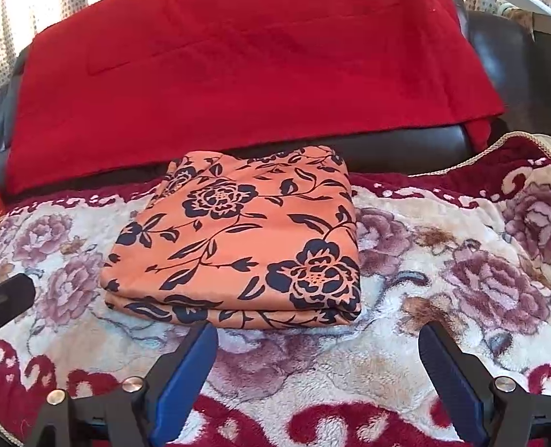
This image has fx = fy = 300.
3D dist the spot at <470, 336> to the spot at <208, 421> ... 226 mm
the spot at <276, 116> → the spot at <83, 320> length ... 428 mm
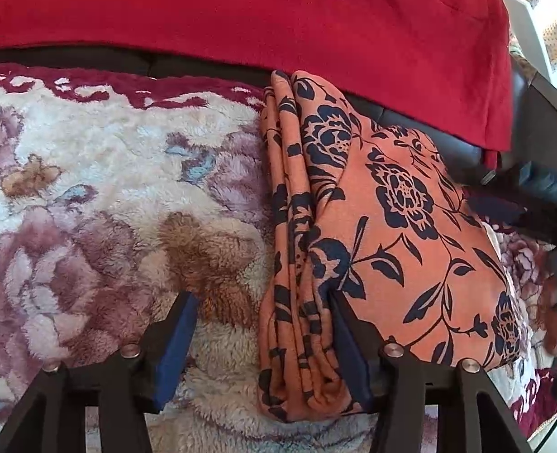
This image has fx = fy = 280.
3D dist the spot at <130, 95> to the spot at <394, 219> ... 260 mm
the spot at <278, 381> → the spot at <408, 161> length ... 220 mm
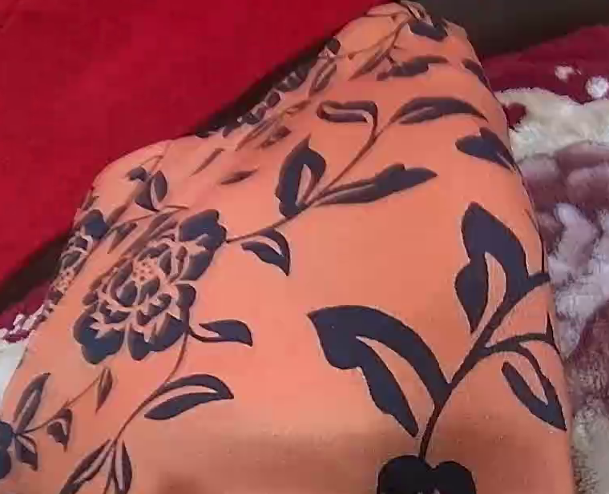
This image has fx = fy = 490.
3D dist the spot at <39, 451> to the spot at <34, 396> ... 30 mm
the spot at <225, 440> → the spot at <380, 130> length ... 116 mm
